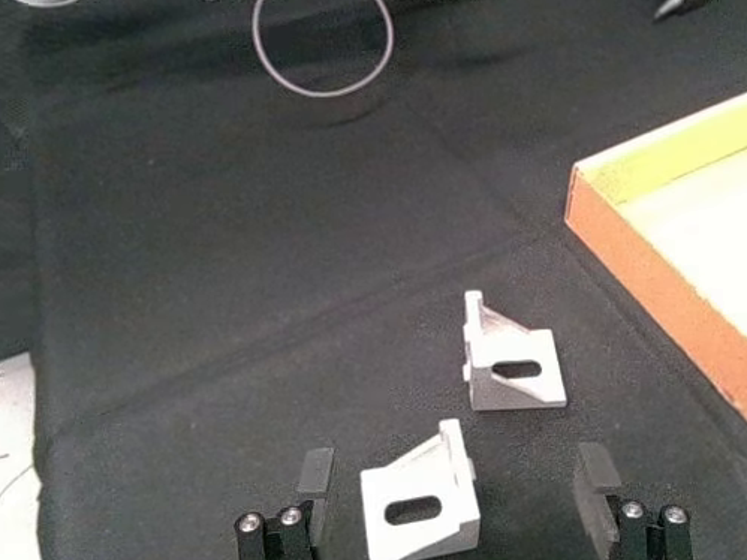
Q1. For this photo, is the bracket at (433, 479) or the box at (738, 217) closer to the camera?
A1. Of the bracket at (433, 479) and the box at (738, 217), the camera is closer to the bracket.

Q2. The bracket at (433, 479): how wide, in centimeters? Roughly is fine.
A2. A grasp on the bracket at (433, 479) requires a jaw opening of about 4 centimeters.

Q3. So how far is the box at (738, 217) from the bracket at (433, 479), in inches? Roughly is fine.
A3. A string stretched from the box at (738, 217) to the bracket at (433, 479) would measure 8 inches.

